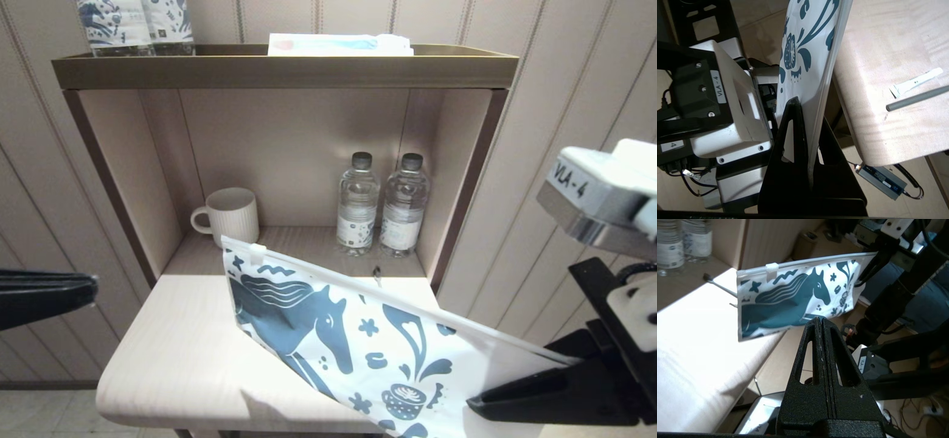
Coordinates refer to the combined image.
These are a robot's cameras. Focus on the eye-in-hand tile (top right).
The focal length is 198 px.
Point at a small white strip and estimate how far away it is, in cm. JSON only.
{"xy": [916, 81], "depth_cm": 28.2}
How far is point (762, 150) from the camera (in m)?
0.45
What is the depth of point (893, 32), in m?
0.30
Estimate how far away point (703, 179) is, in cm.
49.2
